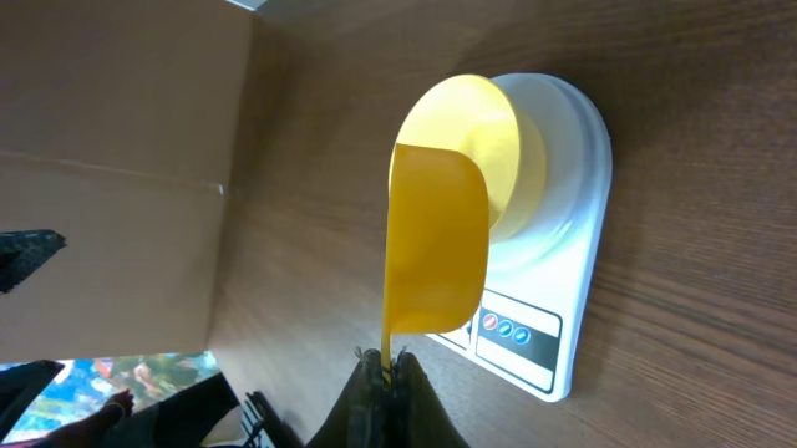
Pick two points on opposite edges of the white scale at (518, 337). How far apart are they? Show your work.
Physical size ≈ 21.3 cm
Edges: (496, 374), (568, 83)
Size in the image = √((568 - 496)² + (374 - 83)²) = 300 px
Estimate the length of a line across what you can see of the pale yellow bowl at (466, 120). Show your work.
Physical size ≈ 11.0 cm
Edges: (427, 92), (536, 208)
Size in the image = √((536 - 427)² + (208 - 92)²) = 159 px
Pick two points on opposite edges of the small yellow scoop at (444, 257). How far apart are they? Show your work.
Physical size ≈ 2.6 cm
Edges: (386, 255), (485, 260)
Size in the image = √((485 - 386)² + (260 - 255)²) = 99 px
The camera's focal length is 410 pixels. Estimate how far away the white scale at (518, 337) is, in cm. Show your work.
Depth = focal length × physical size / size in the image = 410 × 21.3 / 300 = 29.1 cm
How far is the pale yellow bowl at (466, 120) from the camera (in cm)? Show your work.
Depth = focal length × physical size / size in the image = 410 × 11.0 / 159 = 28.4 cm
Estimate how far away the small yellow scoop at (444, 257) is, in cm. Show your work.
Depth = focal length × physical size / size in the image = 410 × 2.6 / 99 = 10.8 cm
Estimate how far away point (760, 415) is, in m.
0.197
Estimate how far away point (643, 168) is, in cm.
25.0
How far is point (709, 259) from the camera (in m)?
0.219
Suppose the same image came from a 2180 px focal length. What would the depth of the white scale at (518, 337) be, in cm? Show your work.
Depth = focal length × physical size / size in the image = 2180 × 21.3 / 300 = 154.8 cm
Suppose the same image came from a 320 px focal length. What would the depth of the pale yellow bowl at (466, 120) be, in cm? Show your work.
Depth = focal length × physical size / size in the image = 320 × 11.0 / 159 = 22.1 cm
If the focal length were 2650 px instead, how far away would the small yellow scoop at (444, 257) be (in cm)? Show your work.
Depth = focal length × physical size / size in the image = 2650 × 2.6 / 99 = 69.6 cm
